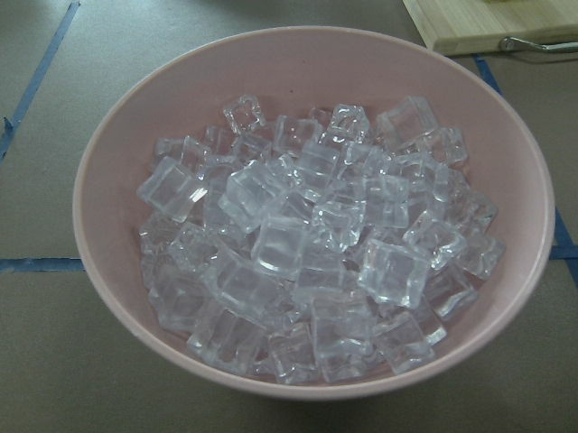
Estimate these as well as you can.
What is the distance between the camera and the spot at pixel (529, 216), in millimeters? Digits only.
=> 180
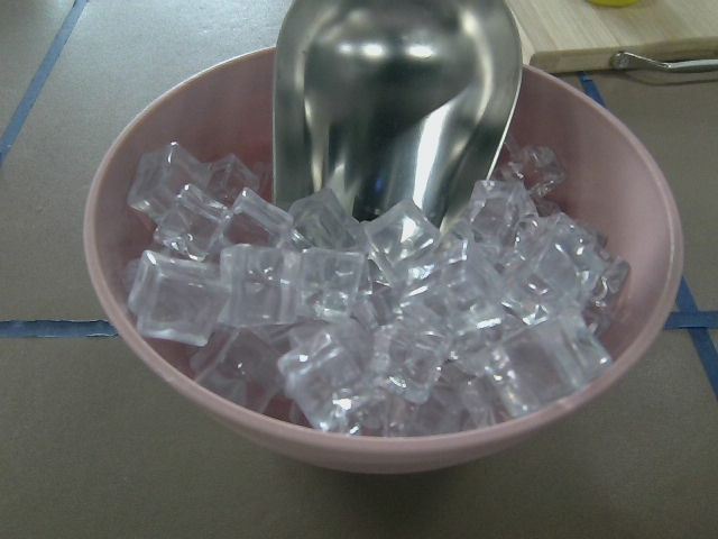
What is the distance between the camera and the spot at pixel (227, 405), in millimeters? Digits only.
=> 148
